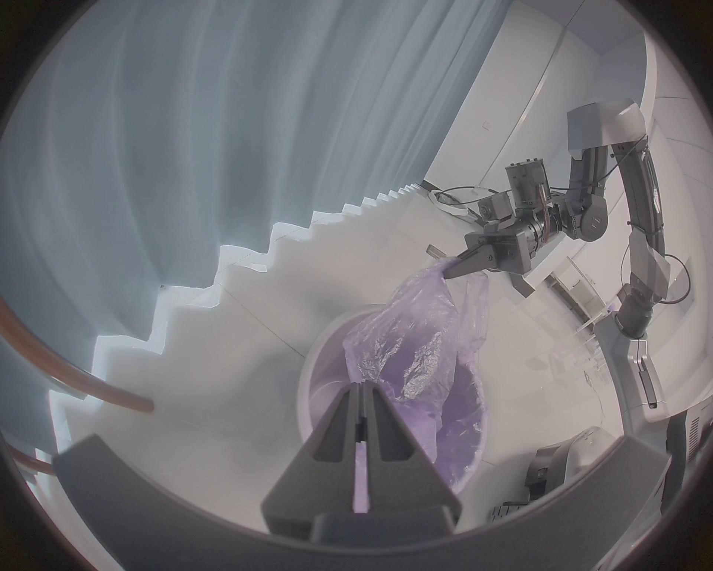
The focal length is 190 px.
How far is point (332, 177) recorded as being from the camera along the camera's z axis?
0.64 metres

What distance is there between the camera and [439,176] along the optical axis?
182.0 cm

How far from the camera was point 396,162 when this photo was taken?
3.311 ft

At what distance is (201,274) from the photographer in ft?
1.17

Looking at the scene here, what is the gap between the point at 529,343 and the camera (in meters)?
0.74

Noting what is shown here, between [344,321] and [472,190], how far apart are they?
7.381 ft

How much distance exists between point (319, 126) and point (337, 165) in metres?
0.19

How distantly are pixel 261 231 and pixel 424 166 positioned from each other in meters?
1.73

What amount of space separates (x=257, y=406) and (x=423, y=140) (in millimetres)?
1628

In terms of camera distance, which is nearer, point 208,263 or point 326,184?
point 208,263

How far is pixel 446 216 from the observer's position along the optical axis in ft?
5.09

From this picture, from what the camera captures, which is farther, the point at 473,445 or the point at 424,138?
the point at 424,138

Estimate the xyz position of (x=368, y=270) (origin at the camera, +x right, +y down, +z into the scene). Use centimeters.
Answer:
(4.4, -5.5, 67.7)

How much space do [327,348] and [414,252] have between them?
2.578 ft

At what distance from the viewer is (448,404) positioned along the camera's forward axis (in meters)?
0.20

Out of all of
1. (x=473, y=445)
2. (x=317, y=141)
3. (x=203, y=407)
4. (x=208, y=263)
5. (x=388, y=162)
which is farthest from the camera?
(x=388, y=162)

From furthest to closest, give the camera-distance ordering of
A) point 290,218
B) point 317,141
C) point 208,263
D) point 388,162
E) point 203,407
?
point 388,162, point 290,218, point 317,141, point 208,263, point 203,407

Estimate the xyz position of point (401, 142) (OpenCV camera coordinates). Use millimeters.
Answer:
(250, -778, 878)

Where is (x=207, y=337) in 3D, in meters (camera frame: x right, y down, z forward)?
(-0.320, 0.112, 0.343)

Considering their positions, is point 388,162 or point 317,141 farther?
point 388,162

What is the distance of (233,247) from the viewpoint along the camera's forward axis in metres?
0.50

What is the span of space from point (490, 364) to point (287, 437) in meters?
0.67

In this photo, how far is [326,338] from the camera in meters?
0.19
